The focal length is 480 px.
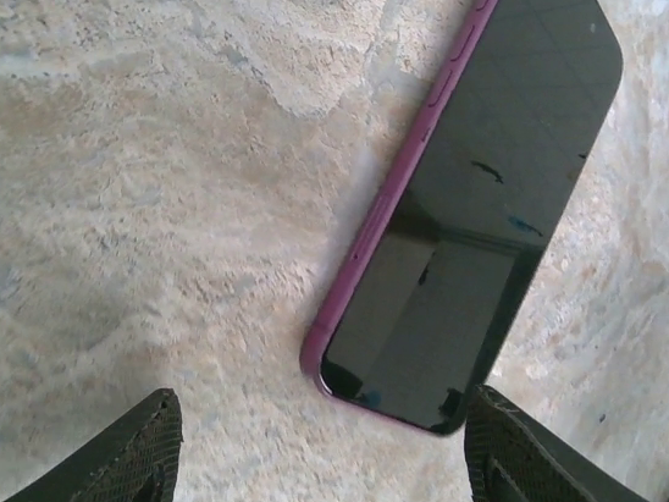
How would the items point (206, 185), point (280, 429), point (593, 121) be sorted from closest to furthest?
point (206, 185) < point (280, 429) < point (593, 121)

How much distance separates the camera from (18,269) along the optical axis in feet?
0.265

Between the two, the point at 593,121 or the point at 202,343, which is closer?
the point at 202,343

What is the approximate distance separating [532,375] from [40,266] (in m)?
0.179

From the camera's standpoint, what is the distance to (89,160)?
3.33 inches

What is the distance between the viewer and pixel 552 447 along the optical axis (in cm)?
6.9

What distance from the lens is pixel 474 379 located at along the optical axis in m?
0.155

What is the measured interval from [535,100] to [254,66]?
90 mm

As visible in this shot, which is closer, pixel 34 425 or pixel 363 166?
pixel 34 425

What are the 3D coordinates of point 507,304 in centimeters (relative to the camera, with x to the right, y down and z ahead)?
(5.6, 1.7, 15.7)

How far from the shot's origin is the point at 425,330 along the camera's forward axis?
0.443 feet

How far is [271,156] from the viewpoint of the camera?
10.6 cm

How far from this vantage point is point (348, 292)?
4.62 inches

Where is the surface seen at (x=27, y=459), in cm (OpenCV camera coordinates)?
(-5.7, 3.9, 8.7)

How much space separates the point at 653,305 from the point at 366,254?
0.712 feet

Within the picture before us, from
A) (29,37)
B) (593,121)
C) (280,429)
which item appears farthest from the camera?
(593,121)

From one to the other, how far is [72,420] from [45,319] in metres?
0.021

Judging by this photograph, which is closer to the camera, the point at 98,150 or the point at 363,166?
the point at 98,150

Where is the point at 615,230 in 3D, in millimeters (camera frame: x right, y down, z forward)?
(125, -9, 216)

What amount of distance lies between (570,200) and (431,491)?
0.120 metres

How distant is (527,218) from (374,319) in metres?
0.068

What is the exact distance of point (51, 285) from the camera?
0.276ft

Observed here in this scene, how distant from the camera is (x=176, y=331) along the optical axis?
10.0 centimetres
